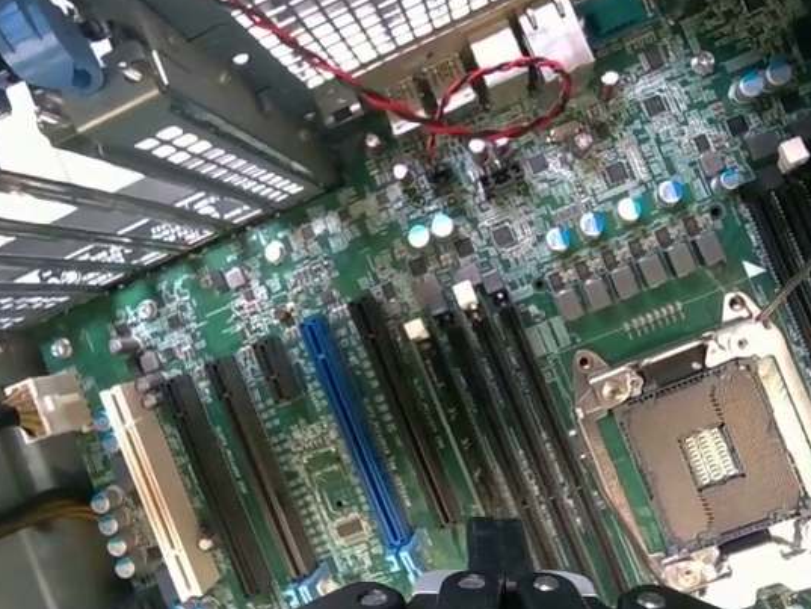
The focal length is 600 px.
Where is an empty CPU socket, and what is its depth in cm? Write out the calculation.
Position in the image: (706, 455)
Endpoints: (682, 381), (744, 535)
Size in the image = √((744 − 682)² + (535 − 381)²) = 166 px
True size ≈ 5.9 cm
Distance = focal length × true size ÷ size in the image = 600 × 5.9 ÷ 166 = 21.3 cm
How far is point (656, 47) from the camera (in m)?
0.210
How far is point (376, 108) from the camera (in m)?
0.212
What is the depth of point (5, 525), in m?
0.203
